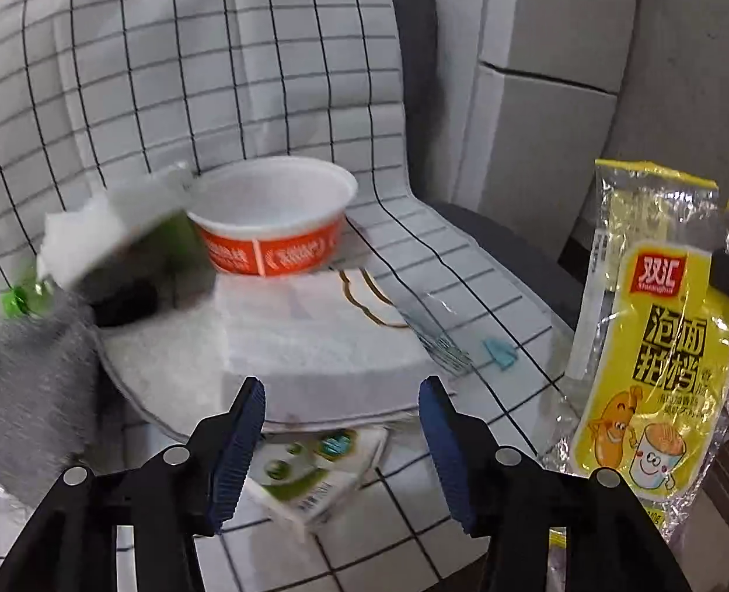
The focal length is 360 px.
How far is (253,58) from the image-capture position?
10.69 inches

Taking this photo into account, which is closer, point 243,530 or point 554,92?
point 243,530

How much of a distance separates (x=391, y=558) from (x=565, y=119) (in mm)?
684

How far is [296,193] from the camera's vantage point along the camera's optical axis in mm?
333

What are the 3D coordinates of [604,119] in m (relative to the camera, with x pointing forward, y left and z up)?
(0.608, -0.552, 0.396)

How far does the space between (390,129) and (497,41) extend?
21.4 centimetres

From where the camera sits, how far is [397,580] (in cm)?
13.8

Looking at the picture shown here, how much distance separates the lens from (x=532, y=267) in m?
0.322

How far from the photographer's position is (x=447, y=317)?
275 millimetres

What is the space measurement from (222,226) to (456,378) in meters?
0.190

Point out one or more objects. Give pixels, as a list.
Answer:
- yellow plastic sausage wrapper (652, 343)
- orange-and-white paper noodle bowl (274, 217)

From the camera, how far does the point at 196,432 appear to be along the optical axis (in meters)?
0.082

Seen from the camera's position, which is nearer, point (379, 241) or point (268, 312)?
point (268, 312)

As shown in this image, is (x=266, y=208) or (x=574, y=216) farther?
(x=574, y=216)

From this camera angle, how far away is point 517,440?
19.9 centimetres

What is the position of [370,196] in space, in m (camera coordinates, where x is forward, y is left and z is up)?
(0.409, -0.008, 0.116)

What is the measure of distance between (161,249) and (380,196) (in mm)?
254

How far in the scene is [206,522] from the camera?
5.9 centimetres
